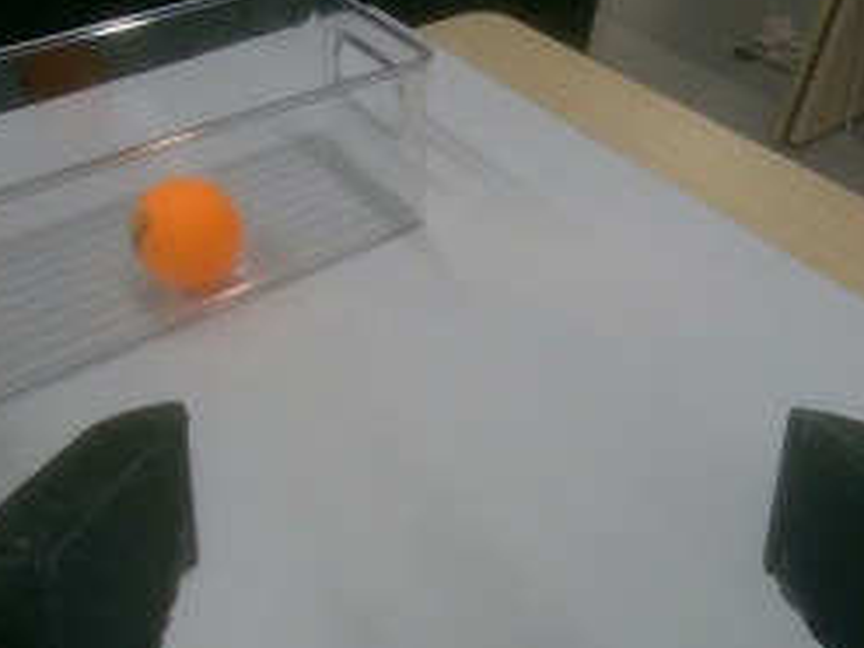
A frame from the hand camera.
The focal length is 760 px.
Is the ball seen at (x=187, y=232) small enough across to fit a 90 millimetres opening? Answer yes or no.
yes
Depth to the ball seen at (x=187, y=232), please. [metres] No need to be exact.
0.26 metres
